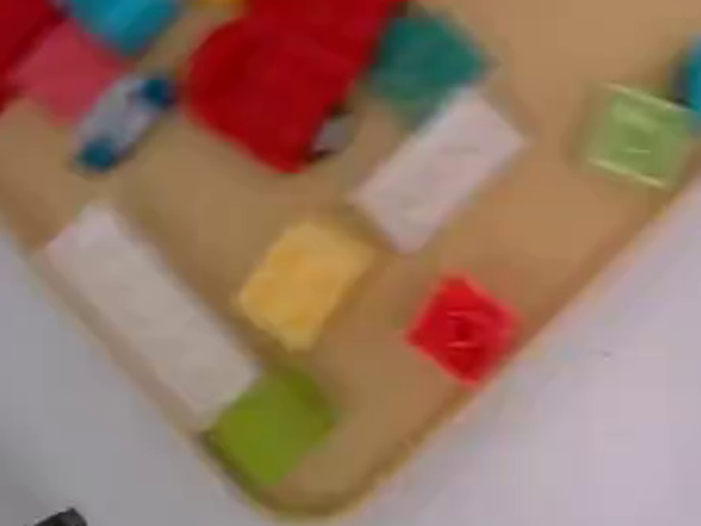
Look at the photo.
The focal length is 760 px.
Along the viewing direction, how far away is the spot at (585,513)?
About 29.2 centimeters.
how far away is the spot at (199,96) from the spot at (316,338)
About 10.2 centimeters.
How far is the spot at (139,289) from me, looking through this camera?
About 31.0 centimeters.
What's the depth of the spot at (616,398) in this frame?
About 29.4 centimeters.
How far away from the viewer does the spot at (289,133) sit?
About 29.2 centimeters.
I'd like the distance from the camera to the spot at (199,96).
About 30.1 centimeters.
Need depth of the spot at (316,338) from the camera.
About 29.7 centimeters.
